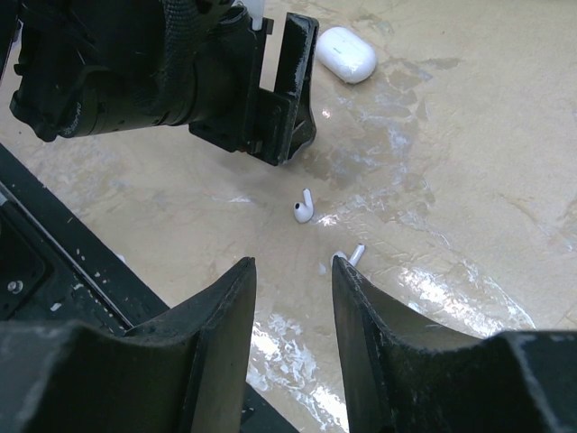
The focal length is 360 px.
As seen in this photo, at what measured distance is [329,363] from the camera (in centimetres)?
26.9

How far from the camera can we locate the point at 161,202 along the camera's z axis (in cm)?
35.9

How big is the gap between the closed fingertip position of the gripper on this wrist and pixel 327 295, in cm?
14.5

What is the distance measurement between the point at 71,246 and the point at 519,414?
42.8 cm

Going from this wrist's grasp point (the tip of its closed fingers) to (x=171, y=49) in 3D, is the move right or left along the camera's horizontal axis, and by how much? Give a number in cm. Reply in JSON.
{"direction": "left", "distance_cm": 4.9}

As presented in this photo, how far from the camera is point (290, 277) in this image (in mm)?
298

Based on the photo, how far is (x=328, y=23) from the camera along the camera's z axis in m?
0.378

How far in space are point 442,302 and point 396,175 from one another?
0.110m

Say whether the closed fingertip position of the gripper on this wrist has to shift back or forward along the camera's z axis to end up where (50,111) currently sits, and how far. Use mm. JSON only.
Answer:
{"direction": "forward", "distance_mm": 19}

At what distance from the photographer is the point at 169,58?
148 mm

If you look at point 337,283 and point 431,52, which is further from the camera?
point 431,52

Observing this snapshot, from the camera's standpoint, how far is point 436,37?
33.6cm

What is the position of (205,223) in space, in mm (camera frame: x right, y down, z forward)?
(-86, 1, 337)

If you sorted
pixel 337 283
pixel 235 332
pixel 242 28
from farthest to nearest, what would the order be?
pixel 242 28, pixel 337 283, pixel 235 332

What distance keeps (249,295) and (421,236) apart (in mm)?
195

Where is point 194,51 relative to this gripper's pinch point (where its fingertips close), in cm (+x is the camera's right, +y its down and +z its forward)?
(-4.3, -9.3, 0.5)

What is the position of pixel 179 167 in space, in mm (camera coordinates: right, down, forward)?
(-120, -57, 367)

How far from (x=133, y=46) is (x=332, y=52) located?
0.237 metres

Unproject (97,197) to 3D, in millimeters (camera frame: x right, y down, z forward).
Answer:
(-216, -27, 384)

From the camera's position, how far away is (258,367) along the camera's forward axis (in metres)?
0.282

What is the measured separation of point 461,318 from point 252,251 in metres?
0.174

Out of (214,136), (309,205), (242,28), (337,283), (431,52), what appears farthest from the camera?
(431,52)

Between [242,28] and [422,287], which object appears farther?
[422,287]

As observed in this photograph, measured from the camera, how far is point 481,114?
30.0 centimetres

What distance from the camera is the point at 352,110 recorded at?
335 mm

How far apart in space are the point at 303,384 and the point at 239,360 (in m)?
0.184

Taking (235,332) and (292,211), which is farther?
(292,211)
